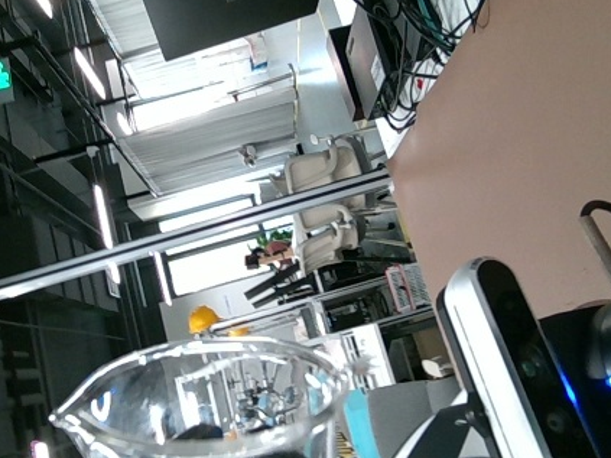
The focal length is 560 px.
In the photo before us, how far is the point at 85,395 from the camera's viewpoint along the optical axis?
0.411 ft

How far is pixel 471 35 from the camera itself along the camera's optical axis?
807 millimetres

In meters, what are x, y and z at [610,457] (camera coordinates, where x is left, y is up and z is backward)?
(-0.099, -0.074, -0.186)

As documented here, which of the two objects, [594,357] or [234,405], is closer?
[234,405]

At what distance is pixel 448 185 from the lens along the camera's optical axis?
3.475ft

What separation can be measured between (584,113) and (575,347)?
48.8 centimetres

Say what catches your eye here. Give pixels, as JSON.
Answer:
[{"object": "glass cup", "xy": [207, 455]}]

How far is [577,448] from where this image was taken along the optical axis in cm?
16.6

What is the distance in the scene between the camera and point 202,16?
37.45 inches

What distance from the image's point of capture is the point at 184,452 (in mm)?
102

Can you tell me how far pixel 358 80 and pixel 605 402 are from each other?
3.814 ft

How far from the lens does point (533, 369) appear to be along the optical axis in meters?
0.174

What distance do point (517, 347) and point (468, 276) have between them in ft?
0.086

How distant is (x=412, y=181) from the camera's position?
4.151ft

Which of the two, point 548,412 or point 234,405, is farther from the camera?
point 548,412

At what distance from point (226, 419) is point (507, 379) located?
8.8 cm

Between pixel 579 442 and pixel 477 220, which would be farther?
pixel 477 220

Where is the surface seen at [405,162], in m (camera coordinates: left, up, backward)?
(-0.223, 0.149, -1.272)
